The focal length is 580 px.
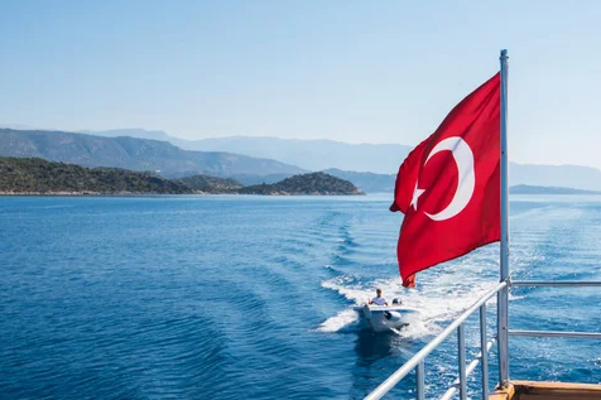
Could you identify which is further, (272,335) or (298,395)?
(272,335)

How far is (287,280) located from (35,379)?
17.8 m

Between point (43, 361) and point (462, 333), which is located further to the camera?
point (43, 361)

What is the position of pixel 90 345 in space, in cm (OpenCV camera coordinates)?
(-692, 479, 1940)

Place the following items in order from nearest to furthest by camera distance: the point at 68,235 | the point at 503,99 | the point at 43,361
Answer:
the point at 503,99 < the point at 43,361 < the point at 68,235

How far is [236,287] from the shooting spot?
30.8m

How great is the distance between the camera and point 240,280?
32.8 m

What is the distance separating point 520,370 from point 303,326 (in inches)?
343

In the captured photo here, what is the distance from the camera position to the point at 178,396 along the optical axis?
1461 centimetres

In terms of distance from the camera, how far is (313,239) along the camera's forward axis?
5611 cm

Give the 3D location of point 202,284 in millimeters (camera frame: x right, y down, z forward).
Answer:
(-5285, 4583, 31598)

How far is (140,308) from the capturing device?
82.6 ft

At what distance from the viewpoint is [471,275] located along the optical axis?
3217 cm

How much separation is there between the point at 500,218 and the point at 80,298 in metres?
25.5

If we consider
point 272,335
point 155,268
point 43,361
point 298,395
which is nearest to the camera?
point 298,395

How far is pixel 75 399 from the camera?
1452 centimetres

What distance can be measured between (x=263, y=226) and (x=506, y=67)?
228 feet

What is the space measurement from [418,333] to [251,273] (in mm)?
15965

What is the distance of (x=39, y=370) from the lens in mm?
16746

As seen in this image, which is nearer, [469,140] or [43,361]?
[469,140]

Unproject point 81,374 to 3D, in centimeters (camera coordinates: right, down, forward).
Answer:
(-606, 483, 1631)

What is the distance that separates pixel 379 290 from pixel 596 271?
51.3ft

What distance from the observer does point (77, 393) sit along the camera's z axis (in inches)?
587
